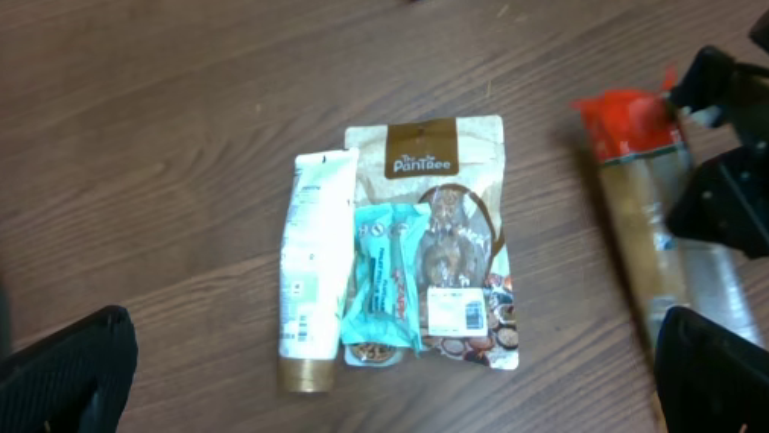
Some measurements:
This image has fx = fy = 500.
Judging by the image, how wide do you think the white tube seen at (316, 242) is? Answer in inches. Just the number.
2.5

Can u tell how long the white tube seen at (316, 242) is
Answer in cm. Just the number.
21.4

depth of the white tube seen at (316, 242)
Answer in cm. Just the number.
44.6

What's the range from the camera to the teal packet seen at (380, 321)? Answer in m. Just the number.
0.421

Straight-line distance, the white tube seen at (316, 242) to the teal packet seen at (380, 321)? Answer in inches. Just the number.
3.5

